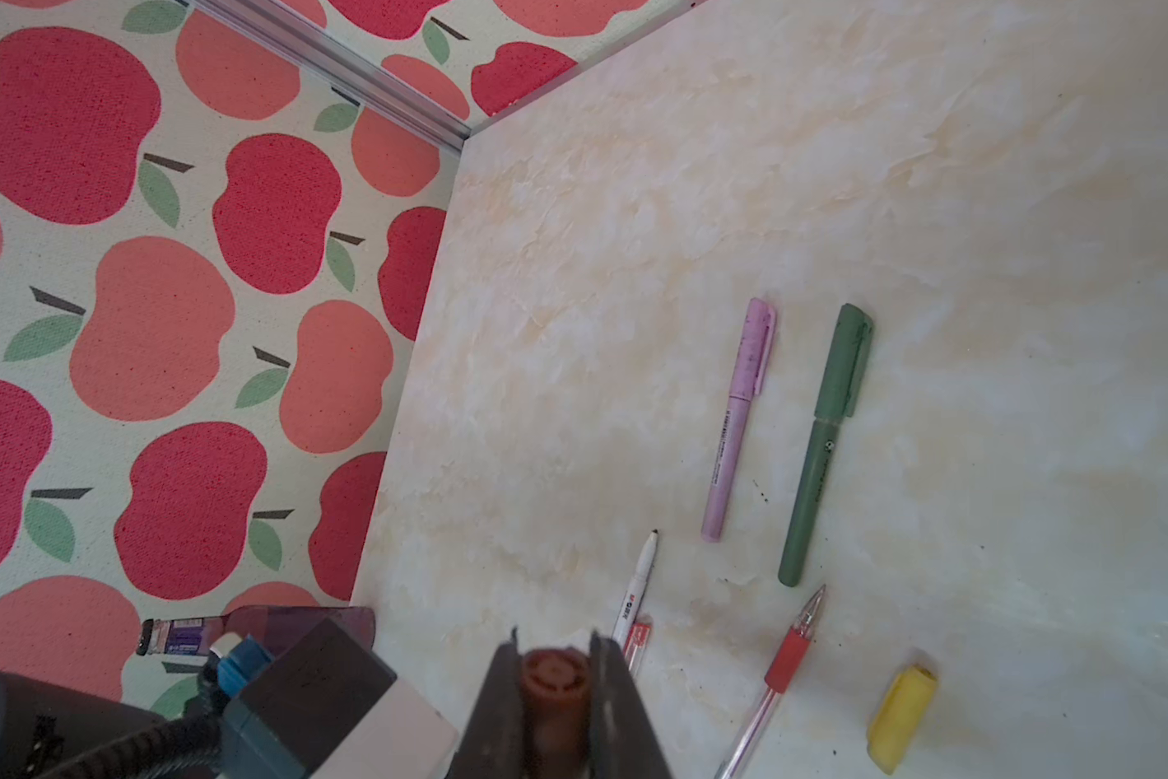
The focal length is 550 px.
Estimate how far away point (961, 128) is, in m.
0.280
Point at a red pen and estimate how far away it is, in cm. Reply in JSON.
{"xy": [789, 654], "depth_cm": 27.2}
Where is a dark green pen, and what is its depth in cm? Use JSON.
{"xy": [850, 342], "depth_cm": 28.4}
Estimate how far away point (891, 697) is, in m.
0.236
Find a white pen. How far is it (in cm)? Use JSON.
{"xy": [647, 554], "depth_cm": 35.4}
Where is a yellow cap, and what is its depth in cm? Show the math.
Position in the image: (894, 725)
Edges: (876, 763), (921, 668)
Size in pixels = sqrt((921 - 876)^2 + (763 - 668)^2) = 105 px
True size: about 4.2 cm
Distance from the camera = focal length * true size / size in pixels = 550 * 4.2 / 105 = 22.0 cm
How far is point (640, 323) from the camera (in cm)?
41.9
